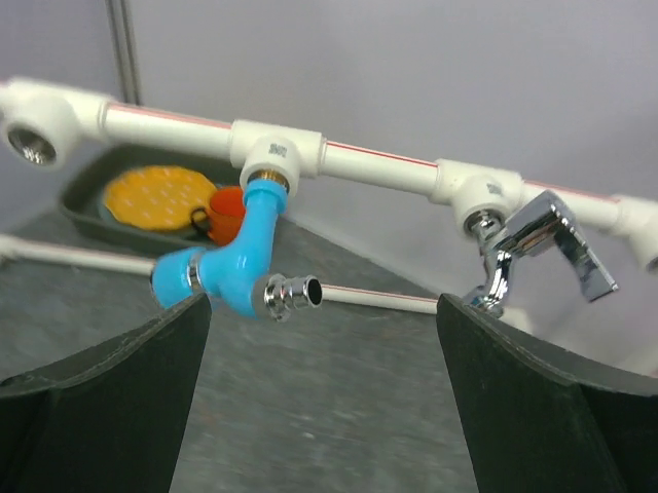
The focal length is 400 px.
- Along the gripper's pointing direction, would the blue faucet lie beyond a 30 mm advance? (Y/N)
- Y
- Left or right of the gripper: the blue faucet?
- left
